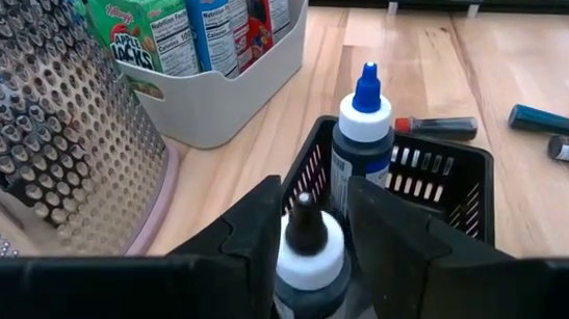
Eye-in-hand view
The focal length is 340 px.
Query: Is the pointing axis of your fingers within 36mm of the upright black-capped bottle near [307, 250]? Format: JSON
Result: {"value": true}
